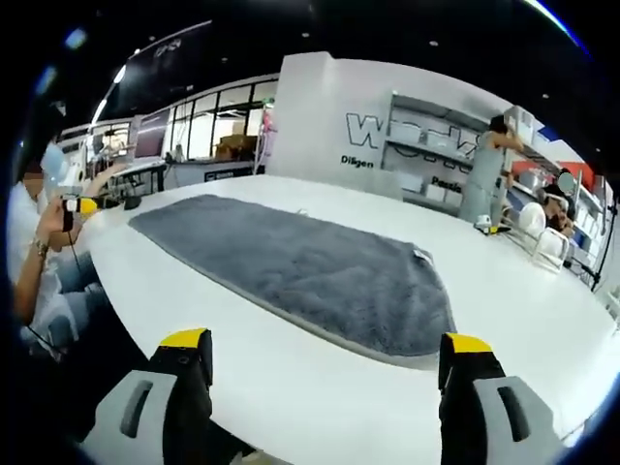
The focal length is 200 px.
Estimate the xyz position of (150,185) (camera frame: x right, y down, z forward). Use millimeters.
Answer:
(-3316, -1103, 2859)

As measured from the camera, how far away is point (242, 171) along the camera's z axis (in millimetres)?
2699

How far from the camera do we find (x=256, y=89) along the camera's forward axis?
3.16 meters

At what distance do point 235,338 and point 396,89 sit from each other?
3.15 metres

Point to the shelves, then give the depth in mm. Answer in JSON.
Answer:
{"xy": [436, 159], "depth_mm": 2286}

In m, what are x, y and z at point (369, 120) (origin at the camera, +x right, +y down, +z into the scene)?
(0.664, -1.670, 2.416)

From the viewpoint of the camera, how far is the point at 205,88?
3225 mm

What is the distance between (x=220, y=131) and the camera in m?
3.71

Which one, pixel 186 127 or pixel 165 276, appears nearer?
pixel 165 276

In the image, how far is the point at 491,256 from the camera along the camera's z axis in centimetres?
51.1

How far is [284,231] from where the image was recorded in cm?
42.1

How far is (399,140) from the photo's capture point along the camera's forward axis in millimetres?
2006

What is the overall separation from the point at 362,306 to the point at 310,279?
3.15 inches

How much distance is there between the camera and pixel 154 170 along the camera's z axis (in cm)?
66.3

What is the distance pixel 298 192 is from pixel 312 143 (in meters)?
2.18

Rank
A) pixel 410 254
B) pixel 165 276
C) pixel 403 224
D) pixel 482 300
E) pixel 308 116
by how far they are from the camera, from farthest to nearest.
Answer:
pixel 308 116 → pixel 403 224 → pixel 410 254 → pixel 482 300 → pixel 165 276

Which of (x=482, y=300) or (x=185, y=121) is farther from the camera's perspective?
(x=185, y=121)

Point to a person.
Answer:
(480,180)

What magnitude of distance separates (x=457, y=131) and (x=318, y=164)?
2.09 meters
